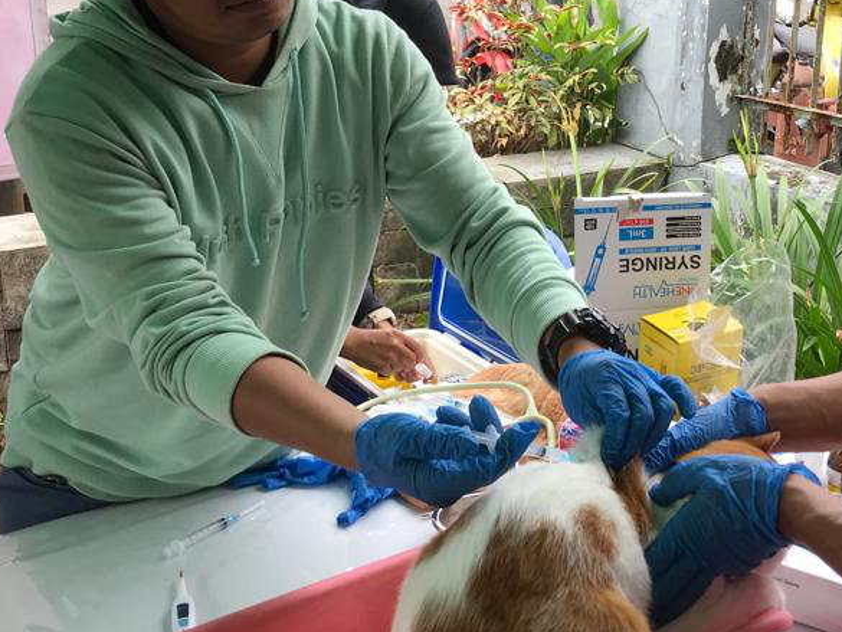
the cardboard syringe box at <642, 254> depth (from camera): 1.7 metres
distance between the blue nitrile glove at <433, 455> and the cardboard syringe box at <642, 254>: 0.7 metres
